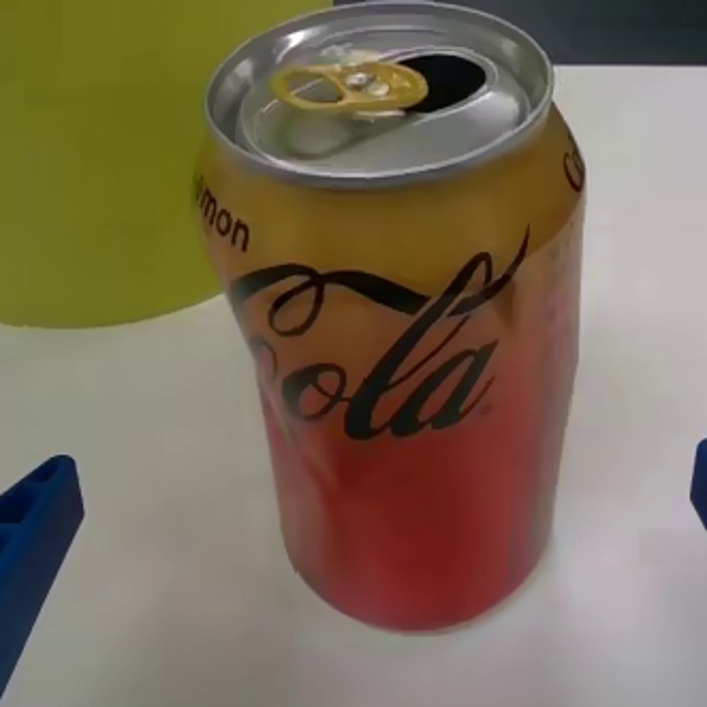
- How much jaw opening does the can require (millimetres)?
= 54
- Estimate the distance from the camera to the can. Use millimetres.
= 117
